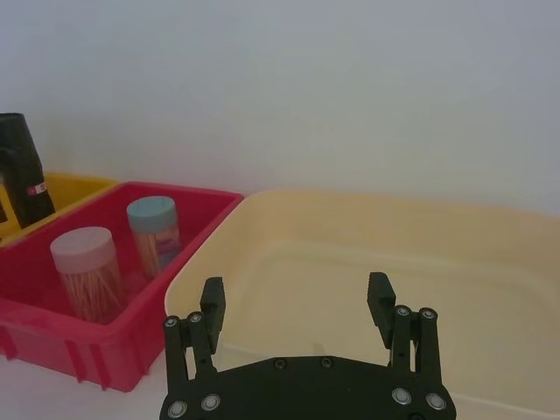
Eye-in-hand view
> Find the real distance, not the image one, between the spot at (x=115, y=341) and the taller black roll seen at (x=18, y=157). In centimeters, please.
30.5
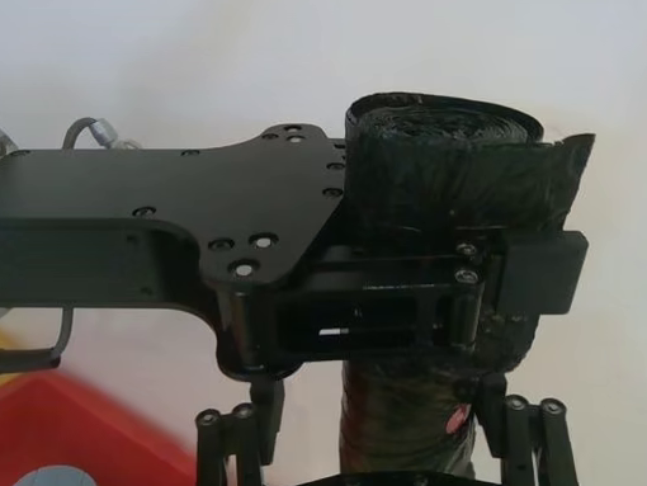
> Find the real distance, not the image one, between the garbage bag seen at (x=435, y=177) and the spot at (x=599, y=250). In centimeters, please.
20.3
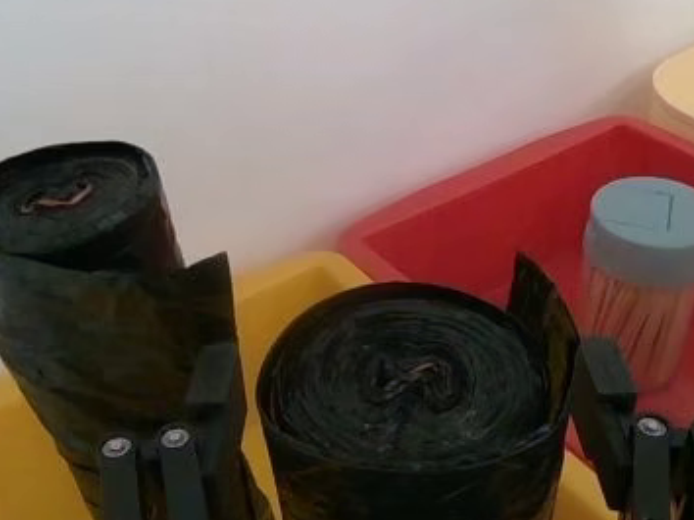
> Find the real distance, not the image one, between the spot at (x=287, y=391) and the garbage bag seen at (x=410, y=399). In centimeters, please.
2.3
